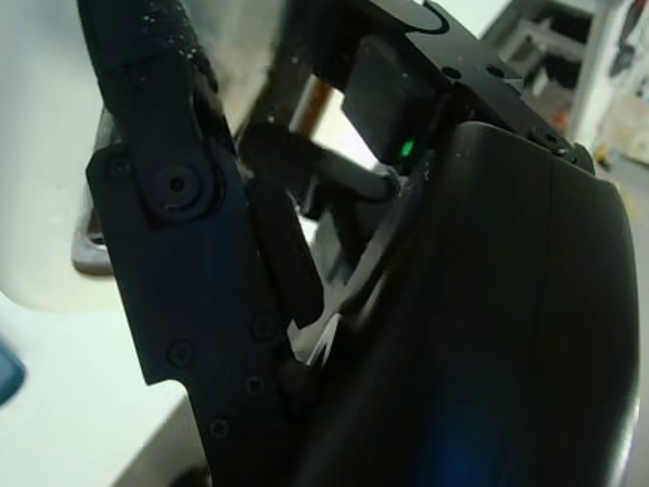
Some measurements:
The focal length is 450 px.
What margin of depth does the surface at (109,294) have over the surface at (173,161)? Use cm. About 8.5 cm
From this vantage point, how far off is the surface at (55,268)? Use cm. About 13.9 cm
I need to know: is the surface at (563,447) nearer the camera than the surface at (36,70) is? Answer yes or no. Yes
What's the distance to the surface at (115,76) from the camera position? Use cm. About 7.6 cm
